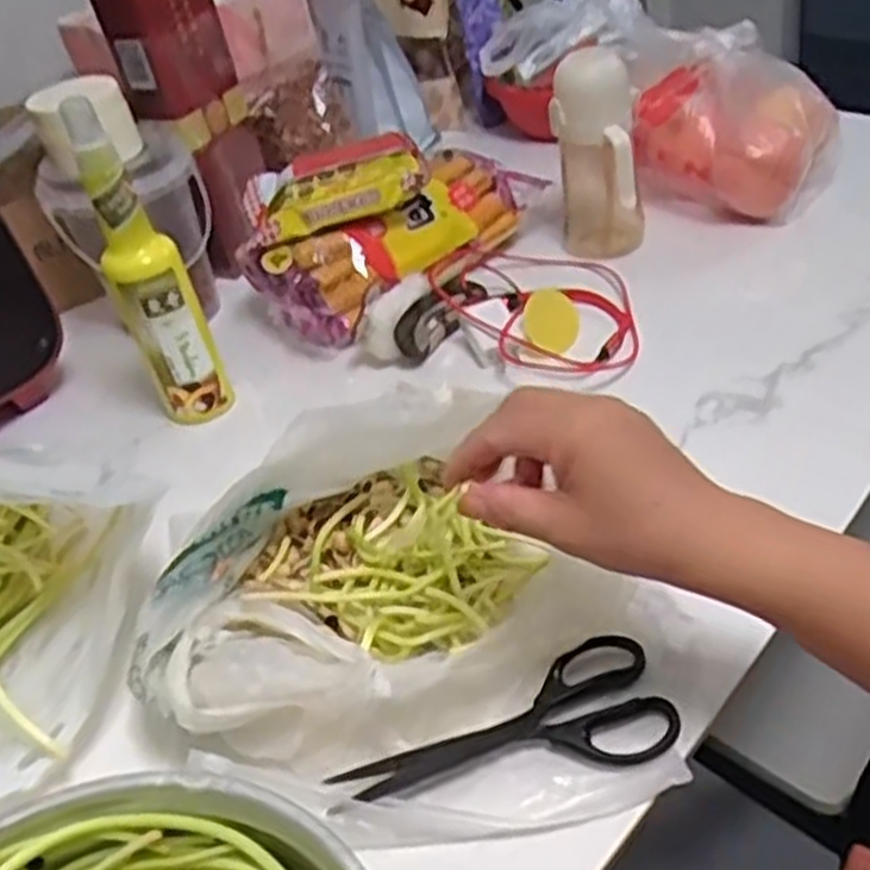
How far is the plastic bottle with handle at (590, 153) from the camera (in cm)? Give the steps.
Edge pixels: (586, 46), (606, 259)
Physical span parallel to the image plane ≈ 18.5 cm
Apparent span = sqrt((606 - 586)^2 + (259 - 46)^2) = 214 px
Focal length ≈ 950 px
Distance from the camera = focal length * physical span / apparent span = 950 * 18.5 / 214 = 82.1 cm
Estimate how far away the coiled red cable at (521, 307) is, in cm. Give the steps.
Edge pixels: (429, 295), (634, 318)
Physical span parallel to the image plane ≈ 17.0 cm
Apparent span = sqrt((634 - 429)^2 + (318 - 295)^2) = 206 px
Distance from the camera = focal length * physical span / apparent span = 950 * 17.0 / 206 = 78.4 cm
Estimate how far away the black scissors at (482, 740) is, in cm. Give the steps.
Edge pixels: (354, 799), (641, 646)
Physical span parallel to the image plane ≈ 16.4 cm
Apparent span = sqrt((641 - 354)^2 + (799 - 646)^2) = 325 px
Distance from the camera = focal length * physical span / apparent span = 950 * 16.4 / 325 = 47.9 cm
